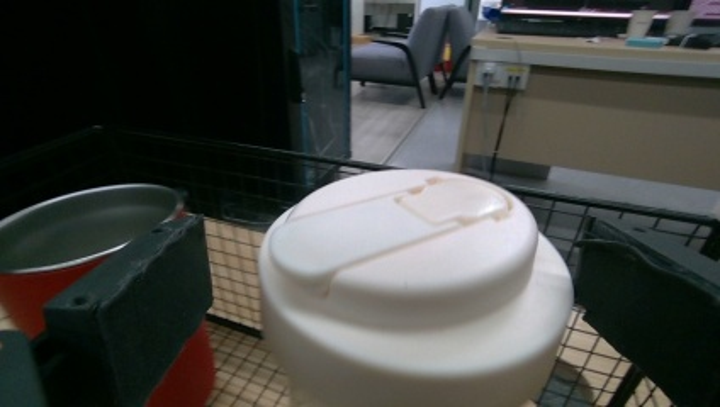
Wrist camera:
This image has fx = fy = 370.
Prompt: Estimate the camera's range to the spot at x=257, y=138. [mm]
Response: Around 1256 mm.

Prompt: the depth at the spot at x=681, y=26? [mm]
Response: Close to 1295 mm.

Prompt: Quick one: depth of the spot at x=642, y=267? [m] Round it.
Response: Close to 0.07 m.

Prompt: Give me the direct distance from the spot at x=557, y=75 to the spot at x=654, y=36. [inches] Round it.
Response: About 20 in.

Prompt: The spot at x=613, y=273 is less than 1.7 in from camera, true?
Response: No

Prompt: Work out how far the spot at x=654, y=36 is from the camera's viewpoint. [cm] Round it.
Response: The spot at x=654, y=36 sits about 135 cm away.

